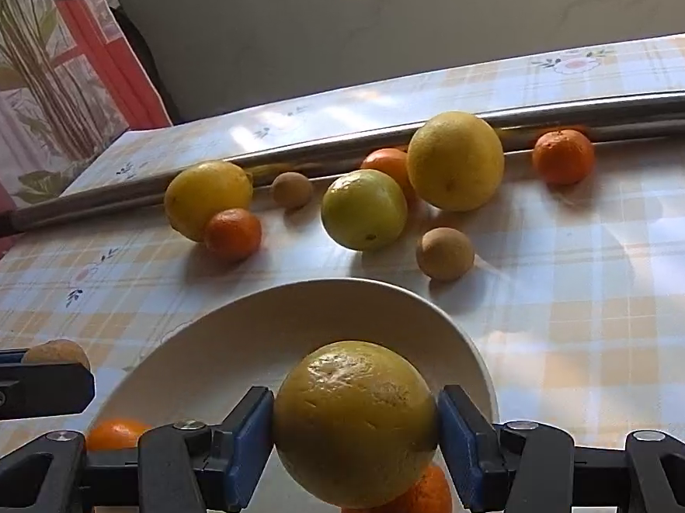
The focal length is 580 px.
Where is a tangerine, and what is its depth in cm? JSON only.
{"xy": [561, 157], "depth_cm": 30.9}
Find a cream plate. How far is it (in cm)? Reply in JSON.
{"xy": [247, 343], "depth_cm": 29.5}
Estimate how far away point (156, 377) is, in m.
0.29
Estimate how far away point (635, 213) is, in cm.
28.2
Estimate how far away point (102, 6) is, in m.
1.00
